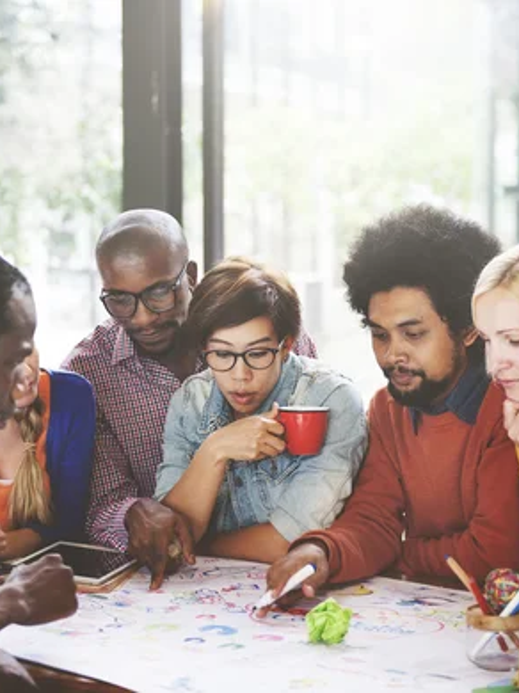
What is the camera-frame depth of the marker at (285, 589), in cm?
216.6
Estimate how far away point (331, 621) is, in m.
2.008
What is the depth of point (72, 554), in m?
2.525
